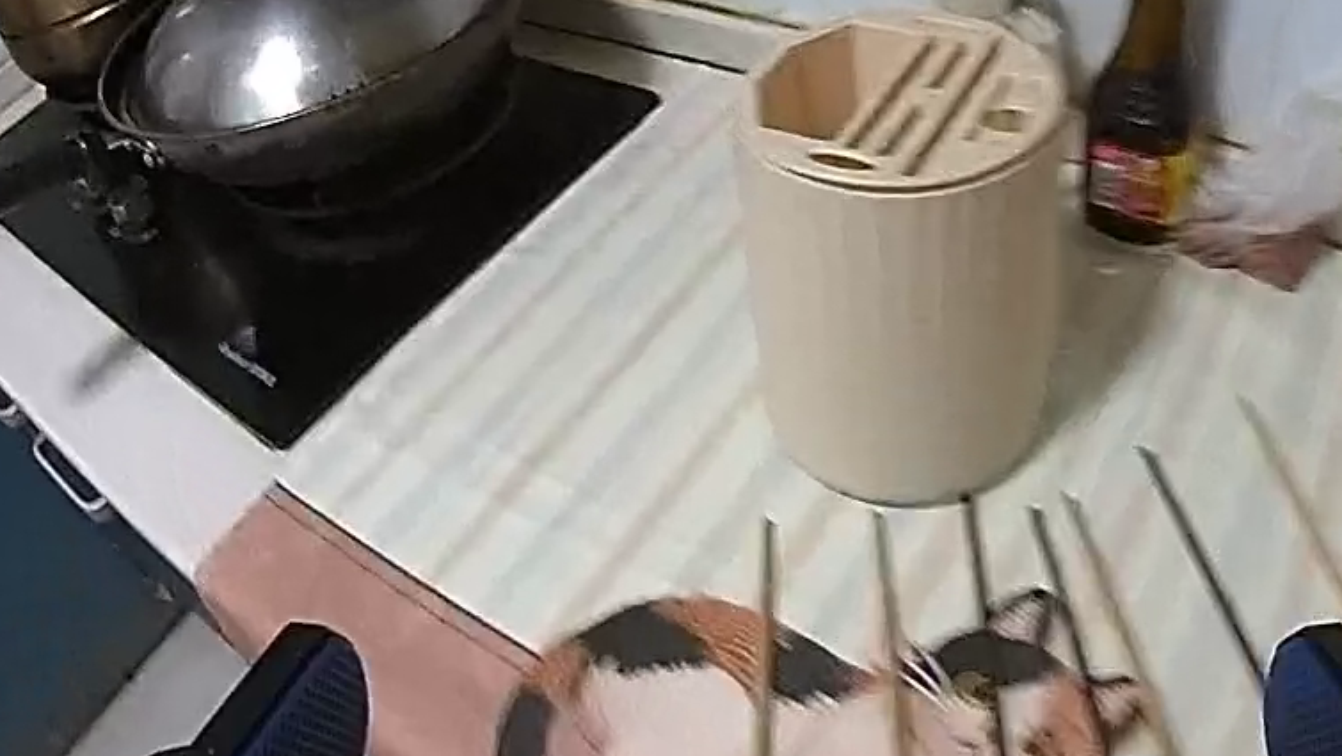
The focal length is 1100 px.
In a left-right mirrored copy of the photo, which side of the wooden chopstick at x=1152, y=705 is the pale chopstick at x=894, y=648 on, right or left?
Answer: right
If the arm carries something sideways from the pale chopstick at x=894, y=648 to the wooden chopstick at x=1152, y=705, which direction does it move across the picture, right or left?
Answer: right
